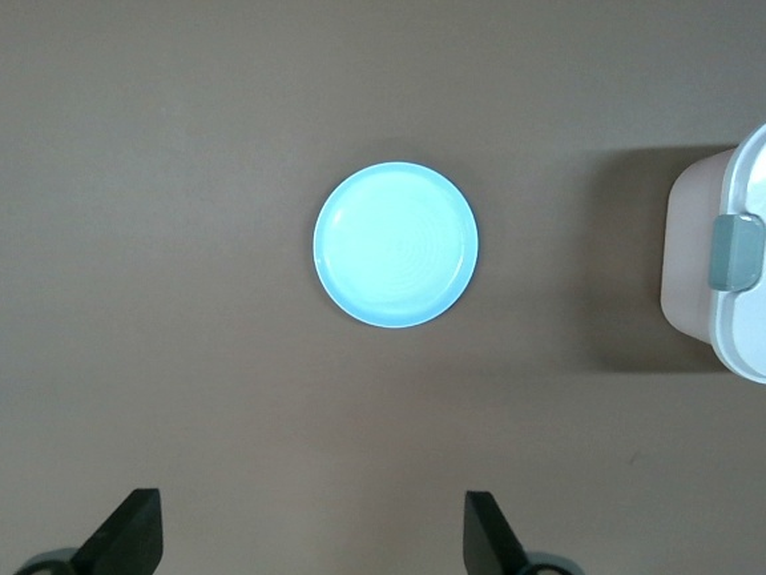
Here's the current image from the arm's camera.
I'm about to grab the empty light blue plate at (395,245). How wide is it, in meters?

0.185 meters

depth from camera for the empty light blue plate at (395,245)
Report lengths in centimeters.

59.4 centimeters

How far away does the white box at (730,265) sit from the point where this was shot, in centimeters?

43.6 centimeters

